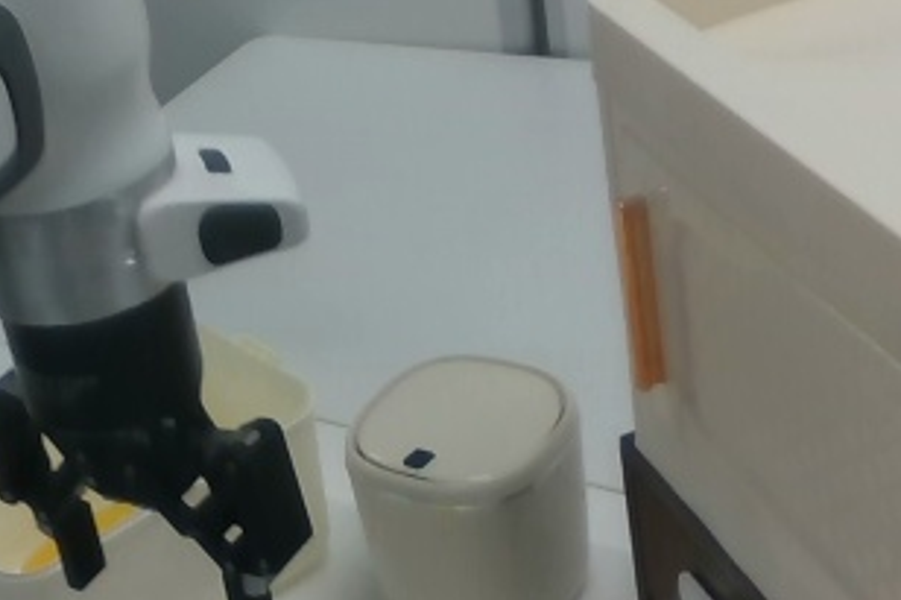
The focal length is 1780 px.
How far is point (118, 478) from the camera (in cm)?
73.7
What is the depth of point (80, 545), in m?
0.795
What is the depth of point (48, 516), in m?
0.779
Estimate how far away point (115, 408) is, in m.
0.685
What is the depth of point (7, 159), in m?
0.589
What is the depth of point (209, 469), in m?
0.738
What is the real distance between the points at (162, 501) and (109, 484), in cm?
3.3
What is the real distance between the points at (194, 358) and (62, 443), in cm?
7.8
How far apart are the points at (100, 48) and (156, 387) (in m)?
0.141
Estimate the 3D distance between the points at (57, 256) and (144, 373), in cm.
6.5
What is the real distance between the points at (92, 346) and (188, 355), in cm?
4.6
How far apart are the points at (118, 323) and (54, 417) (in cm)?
4.9
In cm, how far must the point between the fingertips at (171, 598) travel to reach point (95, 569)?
4.4
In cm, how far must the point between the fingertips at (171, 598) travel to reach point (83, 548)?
4.7
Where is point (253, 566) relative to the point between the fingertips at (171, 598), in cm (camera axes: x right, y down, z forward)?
3.4, -2.0, -5.7
